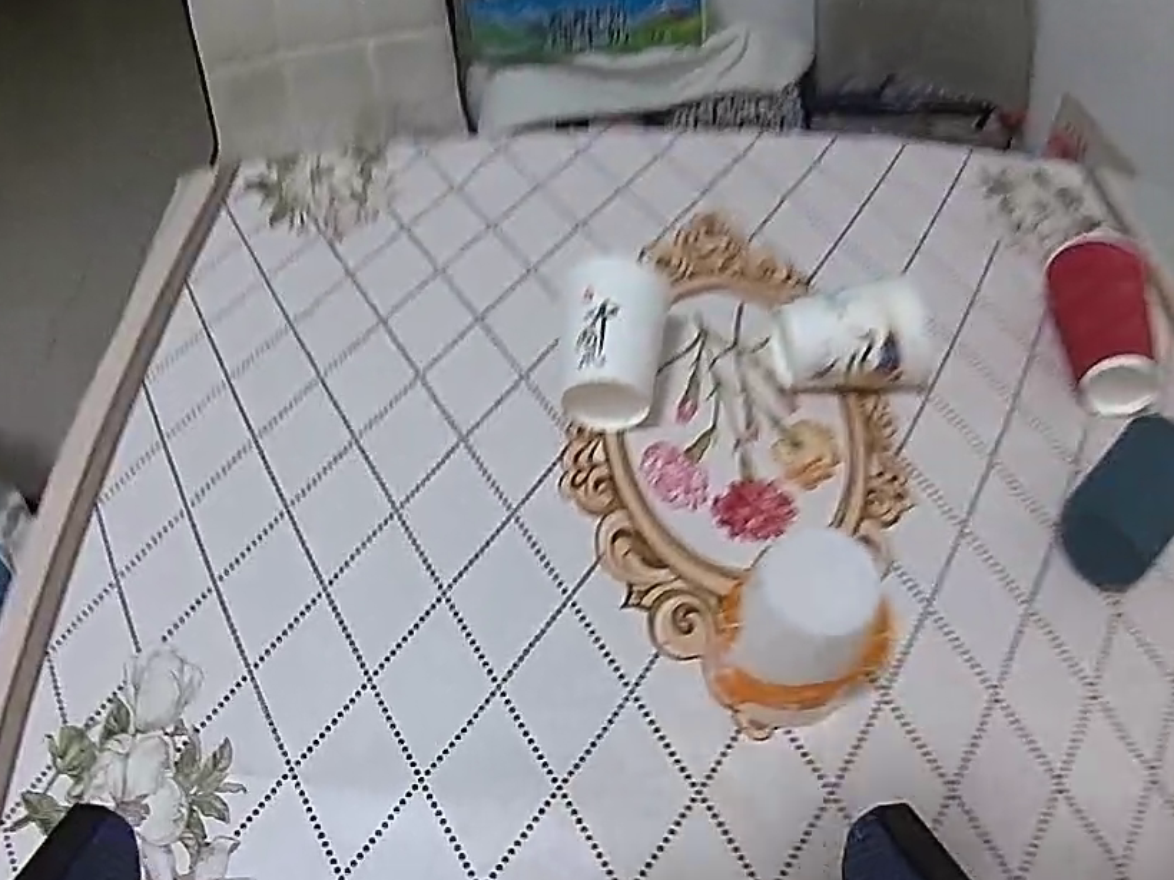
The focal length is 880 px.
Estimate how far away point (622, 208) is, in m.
0.640
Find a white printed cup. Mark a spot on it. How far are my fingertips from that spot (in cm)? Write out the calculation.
Where the fingertips would meet: at (485, 783), depth ~ 13.1 cm
White printed cup: at (619, 302), depth ~ 49.6 cm
Ahead = object depth - fingertip depth = 49.6 - 13.1 = 36.5 cm
Right of the fingertips ~ 7.7 cm
Down from the fingertips ~ -18.2 cm
Straight-line distance = sqrt(ahead**2 + right**2 + down**2) = sqrt(36.5**2 + 7.7**2 + (-18.2)**2) = 41.5 cm
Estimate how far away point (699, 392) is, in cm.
53.4
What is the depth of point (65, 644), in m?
0.481
